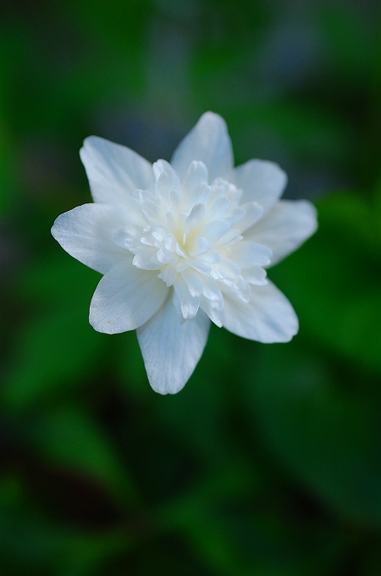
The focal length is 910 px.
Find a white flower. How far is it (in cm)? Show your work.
Pixel: (184, 246)
Endpoints: (97, 137), (240, 335)
Span in the image = sqrt((240 - 97)**2 + (335 - 137)**2) = 244 px
Actual span ~ 2.8 cm
Depth = focal length * actual span / span in the image = 910 * 2.8 / 244 = 10.4 cm
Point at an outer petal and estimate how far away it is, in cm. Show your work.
Pixel: (172, 347)
Endpoints: (160, 393), (171, 298)
Span in the image = sqrt((171 - 160)**2 + (393 - 298)**2) = 96 px
Actual span ~ 1.1 cm
Depth = focal length * actual span / span in the image = 910 * 1.1 / 96 = 10.4 cm
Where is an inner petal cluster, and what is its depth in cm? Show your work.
Pixel: (196, 240)
Endpoints: (154, 163), (242, 301)
Span in the image = sqrt((242 - 154)**2 + (301 - 163)**2) = 164 px
Actual span ~ 1.9 cm
Depth = focal length * actual span / span in the image = 910 * 1.9 / 164 = 10.5 cm
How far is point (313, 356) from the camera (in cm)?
15.1
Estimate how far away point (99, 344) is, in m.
0.146
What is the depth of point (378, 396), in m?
0.146
